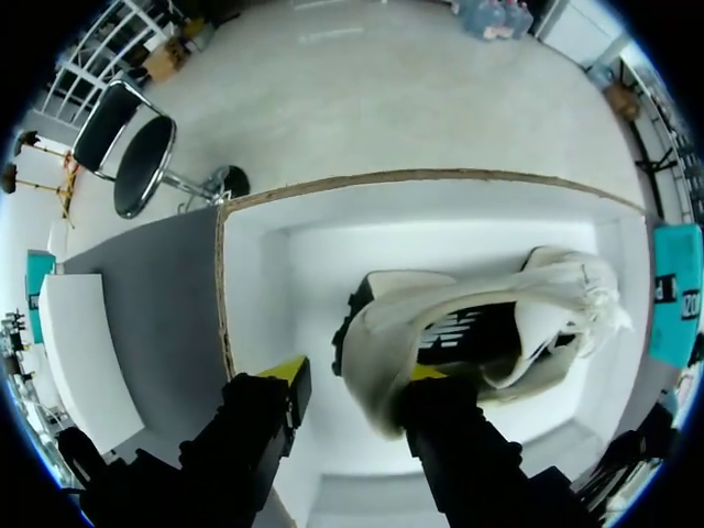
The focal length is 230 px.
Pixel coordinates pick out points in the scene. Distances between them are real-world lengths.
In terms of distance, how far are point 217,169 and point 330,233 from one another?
1.22m

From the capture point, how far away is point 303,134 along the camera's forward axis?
3.288ft

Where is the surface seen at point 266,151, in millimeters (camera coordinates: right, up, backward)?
(-437, 606, -1018)

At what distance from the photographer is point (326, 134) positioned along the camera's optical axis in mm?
993

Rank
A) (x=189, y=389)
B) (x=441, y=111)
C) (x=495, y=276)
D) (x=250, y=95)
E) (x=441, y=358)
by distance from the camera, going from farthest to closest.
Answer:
(x=250, y=95)
(x=441, y=111)
(x=189, y=389)
(x=495, y=276)
(x=441, y=358)

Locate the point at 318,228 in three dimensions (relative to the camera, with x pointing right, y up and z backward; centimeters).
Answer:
(-2.8, 3.5, -19.1)

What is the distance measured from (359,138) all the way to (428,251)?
1.00 meters

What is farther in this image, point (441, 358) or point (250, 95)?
point (250, 95)

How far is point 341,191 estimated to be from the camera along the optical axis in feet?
0.35

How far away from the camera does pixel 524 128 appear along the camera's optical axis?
89.6 cm

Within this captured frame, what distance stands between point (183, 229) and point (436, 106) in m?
1.27

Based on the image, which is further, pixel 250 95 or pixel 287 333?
pixel 250 95

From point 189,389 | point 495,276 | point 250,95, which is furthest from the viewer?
point 250,95

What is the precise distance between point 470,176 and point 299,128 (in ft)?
3.86

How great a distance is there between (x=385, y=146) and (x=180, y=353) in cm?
108.0

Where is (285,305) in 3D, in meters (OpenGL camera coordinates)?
(-0.056, -0.029, -0.187)

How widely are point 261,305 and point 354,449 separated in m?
0.18

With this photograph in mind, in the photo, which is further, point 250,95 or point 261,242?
point 250,95

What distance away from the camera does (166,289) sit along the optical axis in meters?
0.21

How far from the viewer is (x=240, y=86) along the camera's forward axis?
3.391ft

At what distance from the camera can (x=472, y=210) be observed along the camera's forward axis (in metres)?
0.16

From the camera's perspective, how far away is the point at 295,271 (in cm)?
20.0

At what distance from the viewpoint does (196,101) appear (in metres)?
1.06
